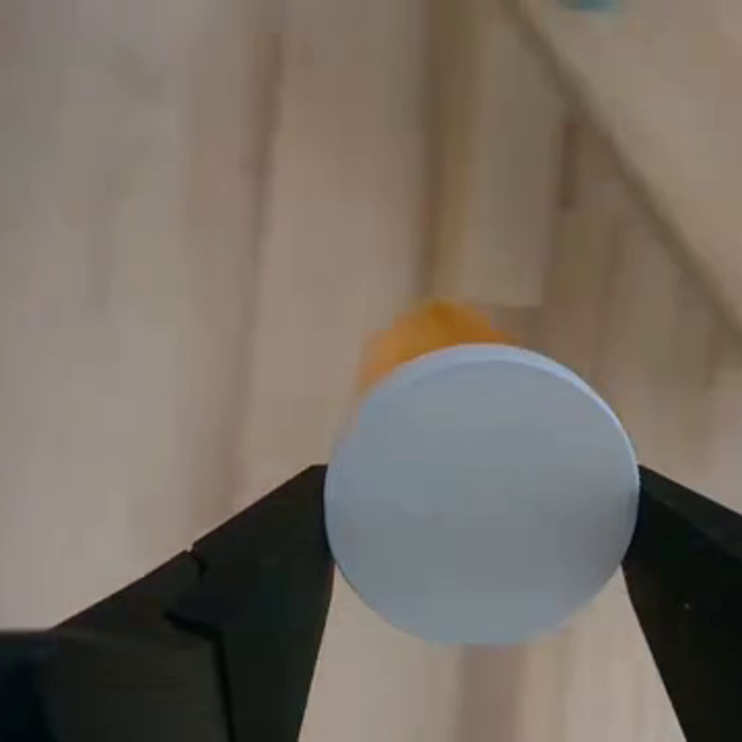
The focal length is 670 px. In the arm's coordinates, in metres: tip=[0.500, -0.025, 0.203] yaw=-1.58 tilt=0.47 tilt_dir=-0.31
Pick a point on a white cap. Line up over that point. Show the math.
White cap: at (481, 485)
Going straight down, the gripper lands at: (484, 485)
Error right in the picture ≈ -0.006 m
Error up in the picture ≈ 0.001 m
Picture right, in the arm's axes = (cos(yaw), sin(yaw)) = (cos(-1.58), sin(-1.58)) = (-0.009, -1.000)
Picture up, in the arm's axes = (-sin(yaw), cos(yaw)) = (1.000, -0.009)
Move = error right * picture right + error up * picture up = -0.006 * (-0.009, -1.000) + 0.001 * (1.000, -0.009) = (0.001, 0.006) m
New position = tip + move = (0.500, -0.025) + (0.001, 0.006) = (0.501, -0.019) m
Length of the move = sqrt(0.001^2 + 0.006^2) = 0.006 m
Lined up to begin with (within 0.02 m)? 0.006 < 0.02, so yes
